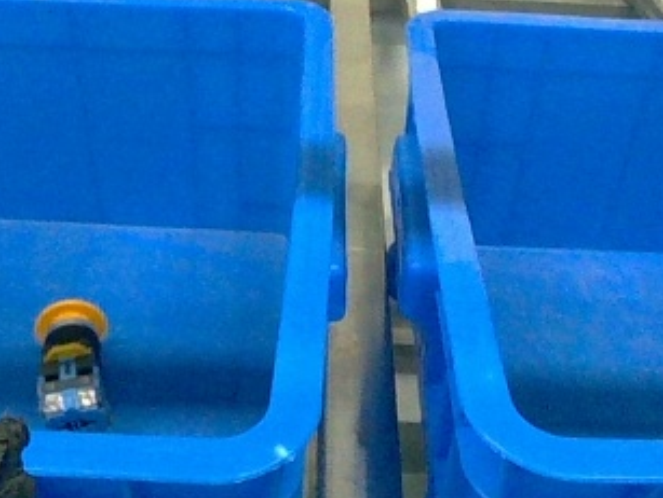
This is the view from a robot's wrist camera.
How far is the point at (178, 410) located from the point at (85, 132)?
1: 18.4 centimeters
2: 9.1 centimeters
1
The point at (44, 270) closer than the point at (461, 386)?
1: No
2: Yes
1
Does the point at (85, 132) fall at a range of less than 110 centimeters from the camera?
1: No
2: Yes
2
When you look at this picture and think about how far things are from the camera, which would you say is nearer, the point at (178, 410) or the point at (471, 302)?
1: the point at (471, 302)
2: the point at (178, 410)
1
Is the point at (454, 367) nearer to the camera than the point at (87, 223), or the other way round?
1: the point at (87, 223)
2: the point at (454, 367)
2
